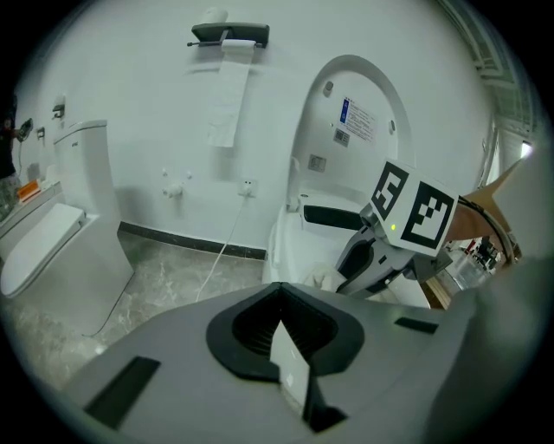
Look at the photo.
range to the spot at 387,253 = 4.7 inches
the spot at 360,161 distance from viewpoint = 13.2 inches
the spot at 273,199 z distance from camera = 23.5 inches
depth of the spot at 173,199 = 22.4 inches
